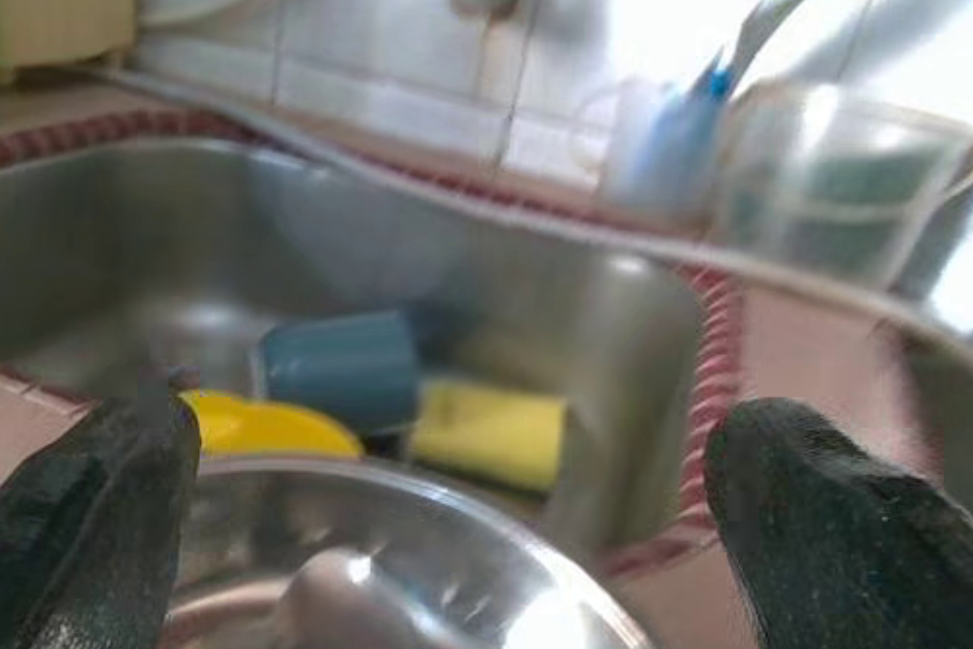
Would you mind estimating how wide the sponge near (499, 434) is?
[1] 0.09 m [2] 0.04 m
[1]
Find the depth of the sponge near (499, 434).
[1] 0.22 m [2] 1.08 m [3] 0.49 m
[3]
